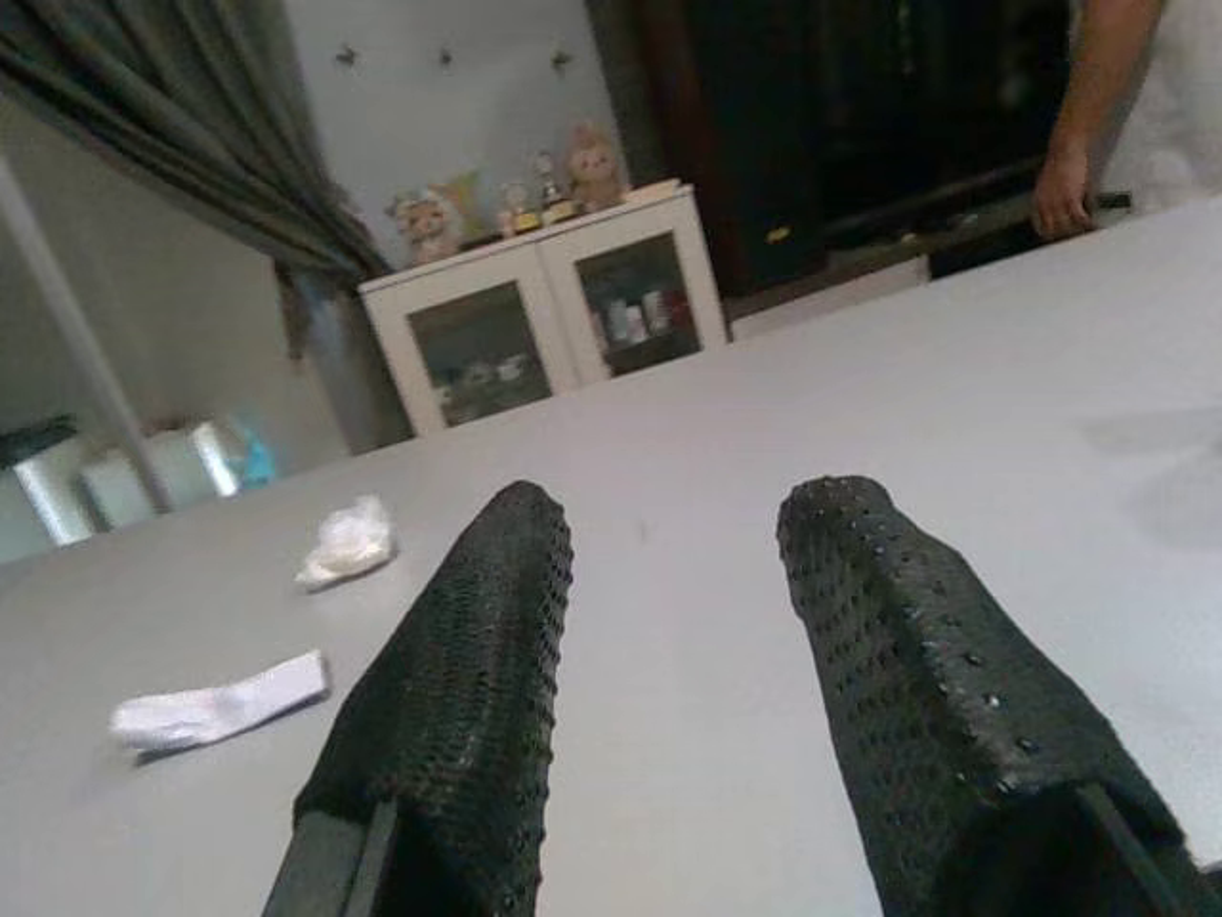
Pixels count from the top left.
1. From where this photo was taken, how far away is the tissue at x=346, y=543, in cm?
about 49.6 centimeters
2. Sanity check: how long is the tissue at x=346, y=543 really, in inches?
about 2.6 inches
